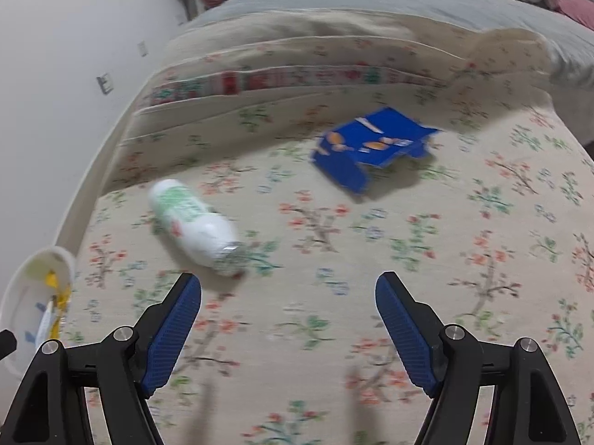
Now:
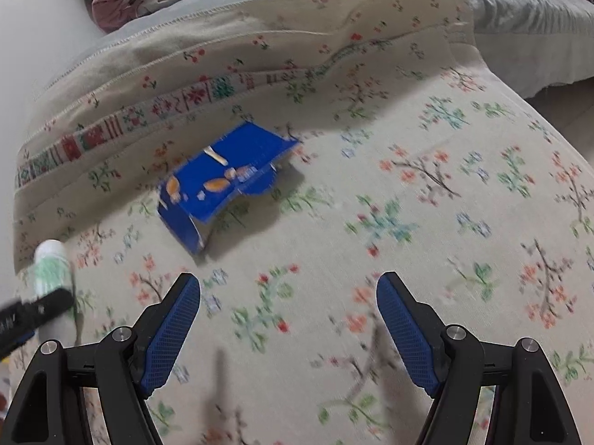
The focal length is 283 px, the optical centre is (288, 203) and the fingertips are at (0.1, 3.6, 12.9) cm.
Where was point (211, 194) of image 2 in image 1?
[374, 150]
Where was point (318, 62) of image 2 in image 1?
[445, 77]
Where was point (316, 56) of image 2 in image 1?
[446, 72]
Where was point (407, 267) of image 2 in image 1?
[507, 230]
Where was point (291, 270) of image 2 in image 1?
[434, 216]
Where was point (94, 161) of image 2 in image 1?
[249, 101]
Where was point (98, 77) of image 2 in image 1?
[270, 32]
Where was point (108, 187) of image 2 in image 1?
[254, 129]
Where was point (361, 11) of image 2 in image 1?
[481, 48]
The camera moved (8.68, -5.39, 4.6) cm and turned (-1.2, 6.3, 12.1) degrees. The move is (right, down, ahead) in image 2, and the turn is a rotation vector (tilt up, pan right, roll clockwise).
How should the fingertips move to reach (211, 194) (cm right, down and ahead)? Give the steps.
In image 1: (374, 150)
Lens distortion: small
With the camera's turn undone = (374, 150) rotated by (1.2, -6.3, -12.1) degrees = (328, 132)
Parallax in x = 328 − 211 = 117 px
Pixels from centre = 328 − 288 = 40 px
Depth = (focal length × move right − pixels from centre × move ahead) ÷ parallax = (283 × 8.68 − 40 × 4.6) ÷ 117 = (2456.44 − 184) ÷ 117 = 2272.44 ÷ 117 = 19.4 cm
Right of the camera ≈ -5.5 cm
Down from the camera ≈ -0.7 cm
Offset = (right, down, depth) − fingertips = (-5.5, -0.7, 19.4) − (0.1, 3.6, 12.9) = (-5.6, -4.3, 6.5) cm
Would the fingertips close on that exact spot? no
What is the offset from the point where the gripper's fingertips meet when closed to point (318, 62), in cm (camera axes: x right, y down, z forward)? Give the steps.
In image 1: (445, 77)
Lens distortion: too large to triangulate
Depth ≈ 22.1 cm
Right of the camera ≈ 2.6 cm
Down from the camera ≈ -12.2 cm
Offset = (right, down, depth) − fingertips = (2.6, -12.2, 22.1) − (0.1, 3.6, 12.9) = (2.5, -15.8, 9.2) cm
Would the fingertips close on that exact spot? no
